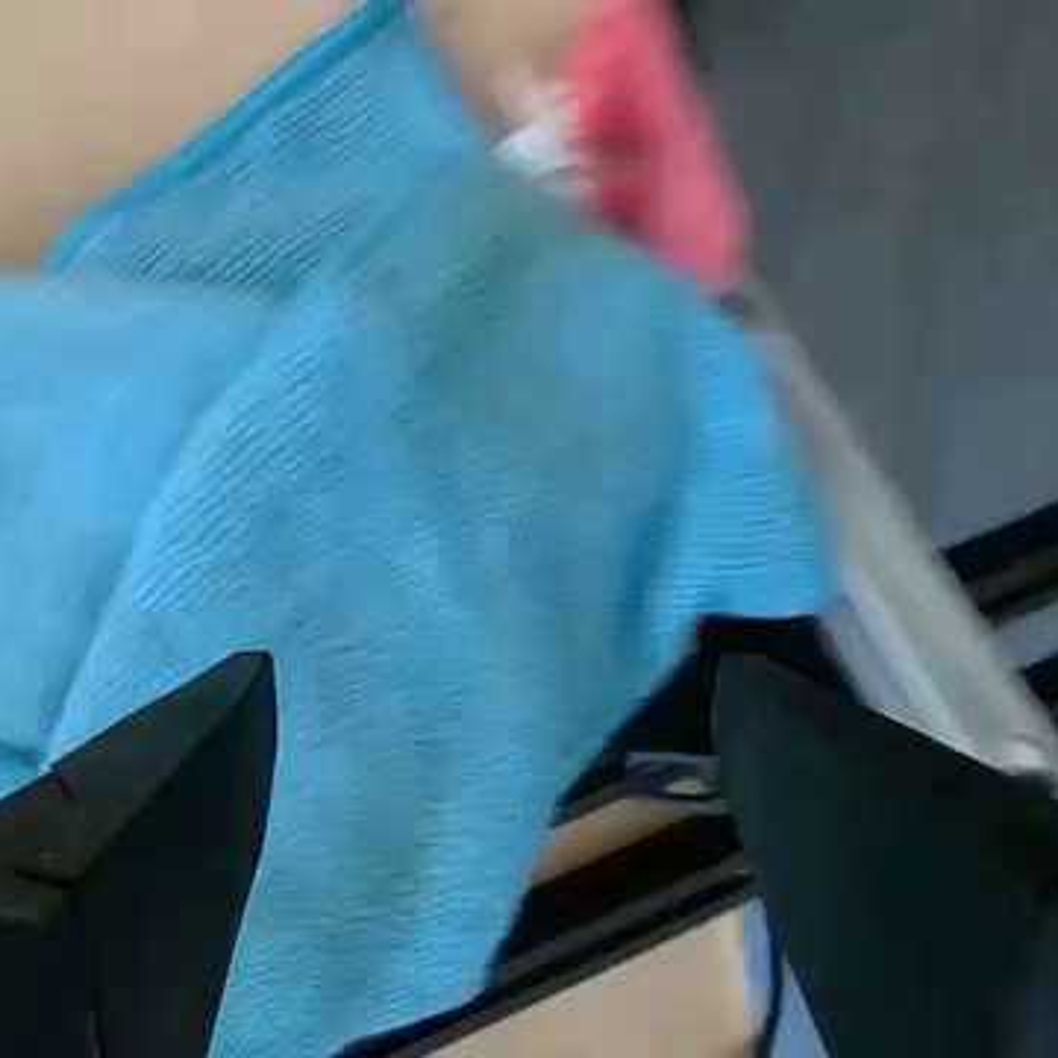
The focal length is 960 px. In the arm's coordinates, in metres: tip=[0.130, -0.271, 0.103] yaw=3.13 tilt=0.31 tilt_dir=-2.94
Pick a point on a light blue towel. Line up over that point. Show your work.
Light blue towel: at (271, 474)
Where the gripper would land: (359, 537)
Error right in the picture ≈ -0.015 m
Error up in the picture ≈ 0.013 m
Picture right, in the arm's axes = (cos(yaw), sin(yaw)) = (cos(3.13), sin(3.13)) = (-1.000, 0.012)
Picture up, in the arm's axes = (-sin(yaw), cos(yaw)) = (-0.012, -1.000)
Move = error right · picture right + error up · picture up = -0.015 · (-1.000, 0.012) + 0.013 · (-0.012, -1.000) = (0.015, -0.013) m
New position = tip + move = (0.130, -0.271) + (0.015, -0.013) = (0.145, -0.284) m
Distance to move = √(0.015² + (-0.013)²) = 0.01985 m
Lined up before moving (within 0.02 m)? 0.01985 < 0.02, so yes
